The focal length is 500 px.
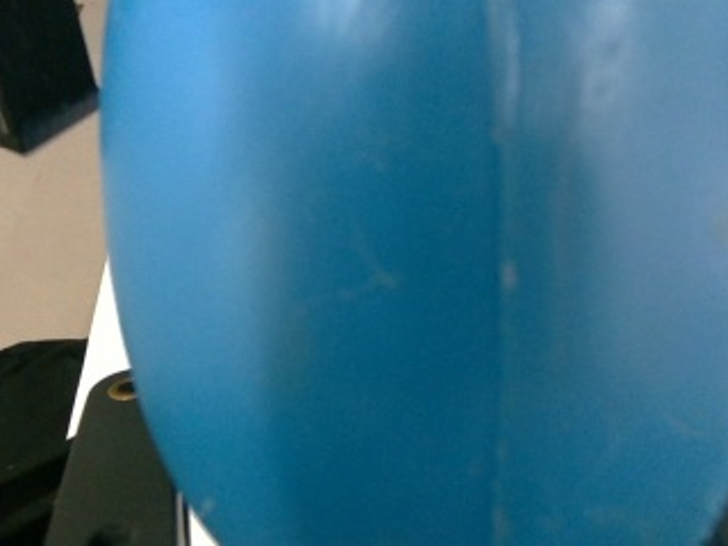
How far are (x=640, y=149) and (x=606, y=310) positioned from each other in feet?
0.06

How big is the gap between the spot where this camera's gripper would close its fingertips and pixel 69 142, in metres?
1.49

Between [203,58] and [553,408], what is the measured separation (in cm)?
5.3

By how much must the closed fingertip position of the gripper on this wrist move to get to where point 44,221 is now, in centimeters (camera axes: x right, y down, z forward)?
(-78.9, -13.3, 104.4)

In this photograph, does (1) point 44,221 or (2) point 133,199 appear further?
(1) point 44,221

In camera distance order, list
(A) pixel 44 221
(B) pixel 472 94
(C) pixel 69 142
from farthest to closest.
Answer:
(C) pixel 69 142
(A) pixel 44 221
(B) pixel 472 94

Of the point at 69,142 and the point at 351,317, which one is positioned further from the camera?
the point at 69,142

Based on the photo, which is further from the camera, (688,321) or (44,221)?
(44,221)

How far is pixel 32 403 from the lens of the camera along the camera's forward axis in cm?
36.0

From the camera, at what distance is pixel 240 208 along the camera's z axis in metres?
0.05

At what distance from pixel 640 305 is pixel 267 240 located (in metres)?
0.04

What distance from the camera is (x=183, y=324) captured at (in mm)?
58

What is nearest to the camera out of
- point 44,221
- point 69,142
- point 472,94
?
point 472,94

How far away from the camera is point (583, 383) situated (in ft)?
0.18

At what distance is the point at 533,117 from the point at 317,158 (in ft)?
0.07

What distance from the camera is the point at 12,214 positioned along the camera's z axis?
45.77 inches

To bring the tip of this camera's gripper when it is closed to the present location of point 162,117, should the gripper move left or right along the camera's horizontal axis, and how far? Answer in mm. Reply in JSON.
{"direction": "left", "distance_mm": 23}

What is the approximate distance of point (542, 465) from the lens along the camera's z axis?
57 mm

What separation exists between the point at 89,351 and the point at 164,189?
0.22 m

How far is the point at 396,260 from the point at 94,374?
0.754 ft

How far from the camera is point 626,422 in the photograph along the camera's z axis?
58 millimetres

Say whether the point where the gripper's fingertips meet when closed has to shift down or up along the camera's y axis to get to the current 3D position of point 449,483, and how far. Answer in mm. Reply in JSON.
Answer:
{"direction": "down", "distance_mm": 17}

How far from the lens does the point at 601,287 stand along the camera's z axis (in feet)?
0.17

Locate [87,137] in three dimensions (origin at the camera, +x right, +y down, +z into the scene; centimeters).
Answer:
(-77.2, -37.8, 131.9)

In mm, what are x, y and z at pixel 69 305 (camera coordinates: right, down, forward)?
(-657, 74, 1051)

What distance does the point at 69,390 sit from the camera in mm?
371

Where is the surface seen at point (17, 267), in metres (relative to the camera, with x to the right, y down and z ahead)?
(-0.809, -0.013, 1.088)
